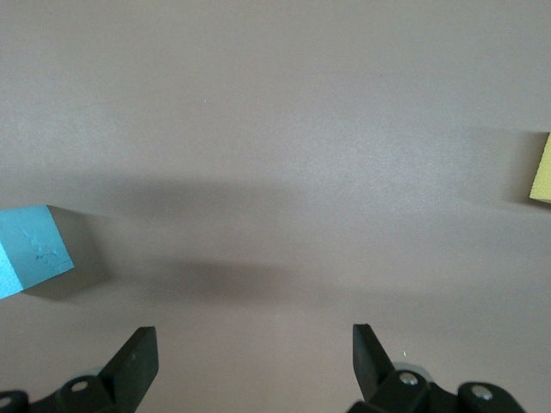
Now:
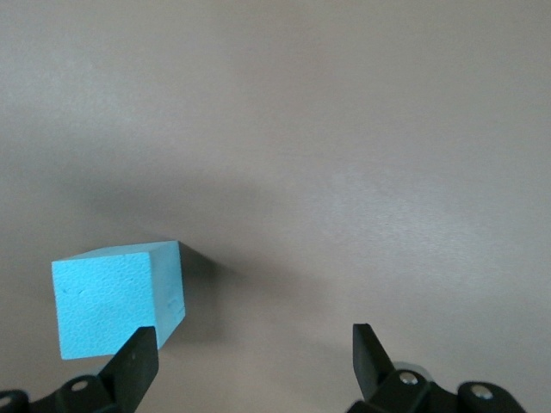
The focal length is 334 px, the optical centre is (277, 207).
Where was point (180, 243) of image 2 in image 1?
[47, 205]
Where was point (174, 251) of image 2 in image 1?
[40, 212]
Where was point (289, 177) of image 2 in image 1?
[123, 119]
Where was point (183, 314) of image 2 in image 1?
[71, 265]
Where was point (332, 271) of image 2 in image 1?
[186, 191]
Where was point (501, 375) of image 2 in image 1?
[360, 239]
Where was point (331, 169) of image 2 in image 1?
[157, 102]
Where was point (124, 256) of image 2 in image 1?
out of view
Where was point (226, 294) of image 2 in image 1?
[103, 237]
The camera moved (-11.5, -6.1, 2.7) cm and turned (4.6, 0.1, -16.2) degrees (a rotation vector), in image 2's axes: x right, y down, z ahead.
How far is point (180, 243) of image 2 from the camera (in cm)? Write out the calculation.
Match in image 1: (47, 205)
Lens distortion: small
With the camera's turn undone = (47, 205) rotated by (-4.6, -0.1, 16.2) degrees = (53, 167)
Shift in x = 53 − 180 = -127 px
Pixels from centre = 53 − 277 = -224 px
Depth = (focal length × move right − pixels from centre × move ahead) / shift = (334 × (-11.5) − (-224) × 2.7) / (-127) = (-3841 − (-604.8)) / (-127) = -3236.2 / (-127) = 25.5 cm
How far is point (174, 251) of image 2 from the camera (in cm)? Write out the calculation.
Match in image 1: (40, 212)
Lens distortion: small
With the camera's turn undone = (40, 212) rotated by (-4.6, -0.1, 16.2) degrees = (44, 172)
Shift in x = 44 − 174 = -130 px
Pixels from centre = 44 − 277 = -233 px
Depth = (focal length × move right − pixels from centre × move ahead) / shift = (334 × (-11.5) − (-233) × 2.7) / (-130) = (-3841 − (-629.1)) / (-130) = -3211.9 / (-130) = 24.7 cm
